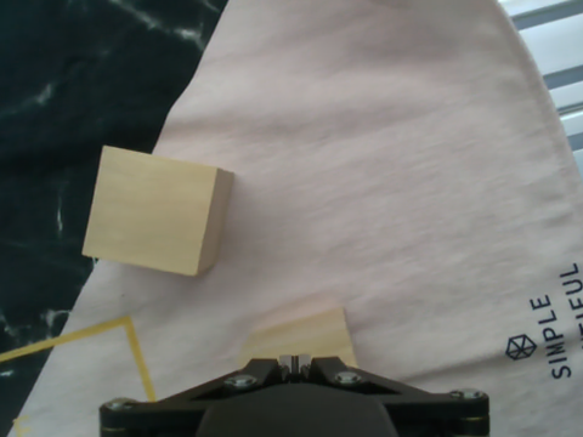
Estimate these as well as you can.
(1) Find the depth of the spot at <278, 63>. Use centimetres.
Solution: 33.7 cm from the camera.
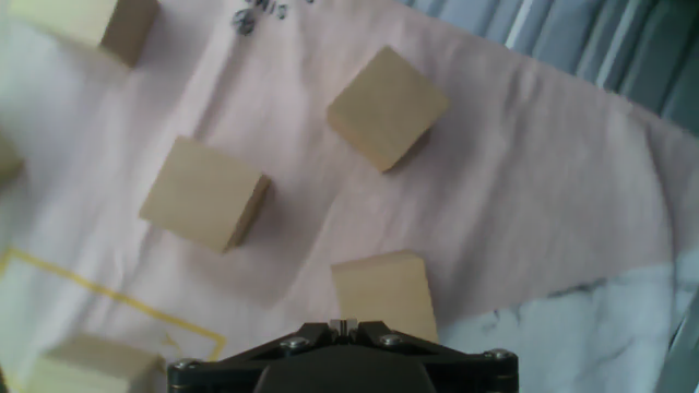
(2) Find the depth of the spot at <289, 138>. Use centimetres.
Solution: 37.6 cm from the camera.
